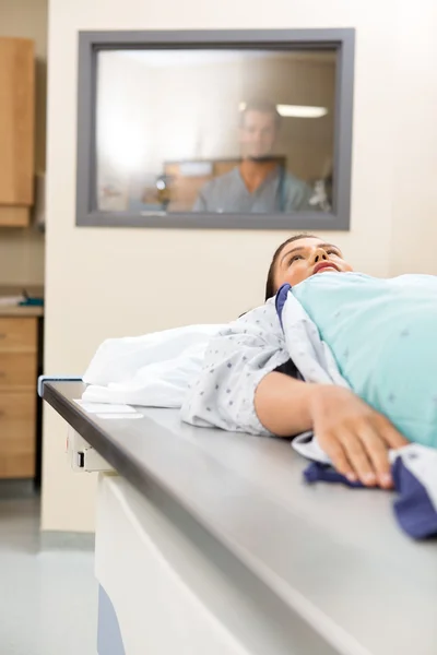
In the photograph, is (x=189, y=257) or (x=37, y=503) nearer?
(x=189, y=257)

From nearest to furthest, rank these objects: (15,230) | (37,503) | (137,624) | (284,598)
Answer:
1. (284,598)
2. (137,624)
3. (37,503)
4. (15,230)

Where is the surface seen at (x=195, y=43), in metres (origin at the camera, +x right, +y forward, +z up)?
(-0.09, 3.17, 1.06)

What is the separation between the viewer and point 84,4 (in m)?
3.17

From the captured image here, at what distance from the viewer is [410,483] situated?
84 centimetres

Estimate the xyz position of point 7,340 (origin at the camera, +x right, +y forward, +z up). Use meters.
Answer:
(-0.98, 3.95, -0.06)

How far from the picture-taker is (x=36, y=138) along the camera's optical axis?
15.2 feet

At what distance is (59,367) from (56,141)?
2.80 ft

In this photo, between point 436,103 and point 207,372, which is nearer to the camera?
point 207,372

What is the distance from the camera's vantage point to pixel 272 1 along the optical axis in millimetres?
3125

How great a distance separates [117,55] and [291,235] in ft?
3.14

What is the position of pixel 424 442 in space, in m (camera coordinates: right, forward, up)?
(0.25, 1.04, -0.14)

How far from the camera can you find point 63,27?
318 centimetres

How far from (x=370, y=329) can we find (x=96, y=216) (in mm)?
2113

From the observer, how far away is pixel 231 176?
3.27 metres

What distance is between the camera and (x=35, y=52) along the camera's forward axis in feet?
15.0

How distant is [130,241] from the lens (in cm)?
321

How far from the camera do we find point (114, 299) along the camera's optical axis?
323 cm

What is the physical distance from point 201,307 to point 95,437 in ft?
6.35

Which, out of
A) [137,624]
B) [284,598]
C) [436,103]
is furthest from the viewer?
[436,103]

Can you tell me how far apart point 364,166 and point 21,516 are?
2.05m

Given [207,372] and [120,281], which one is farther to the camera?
[120,281]

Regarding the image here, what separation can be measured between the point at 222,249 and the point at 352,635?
2.69m
